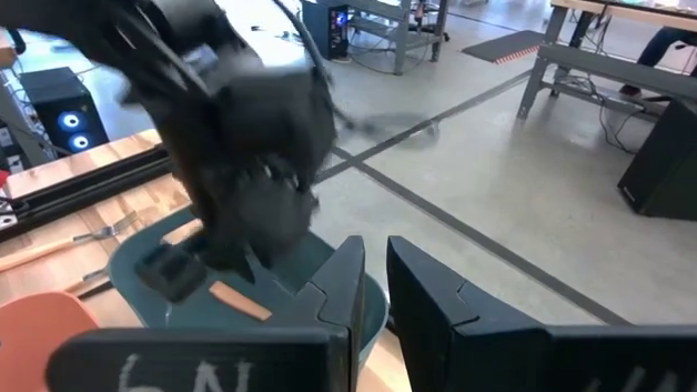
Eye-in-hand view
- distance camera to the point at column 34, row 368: 36.8 cm
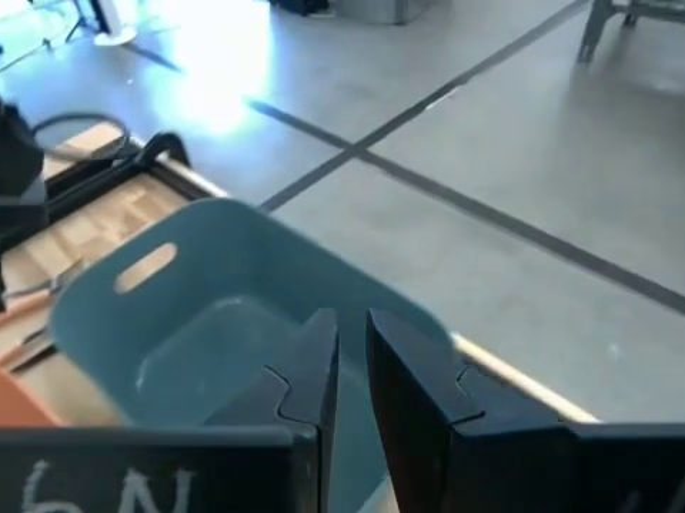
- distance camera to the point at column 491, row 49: 282.8 cm
